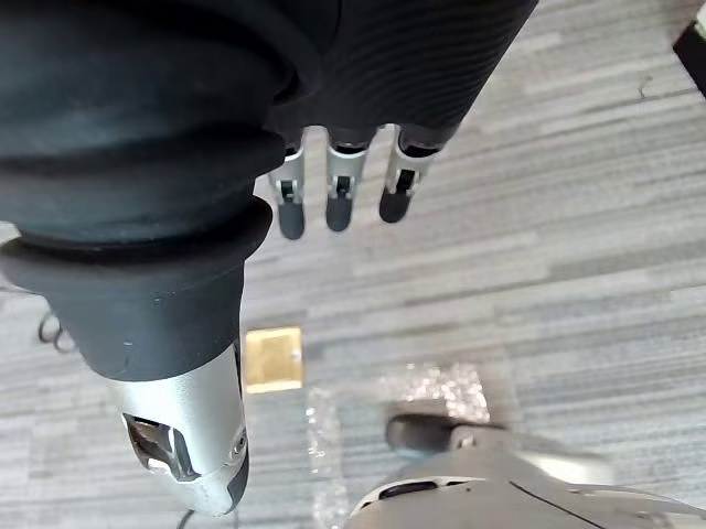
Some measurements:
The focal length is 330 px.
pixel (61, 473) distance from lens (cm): 67.9
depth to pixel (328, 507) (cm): 54.8
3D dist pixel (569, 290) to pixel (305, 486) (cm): 56.5
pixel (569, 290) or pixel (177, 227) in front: pixel (177, 227)
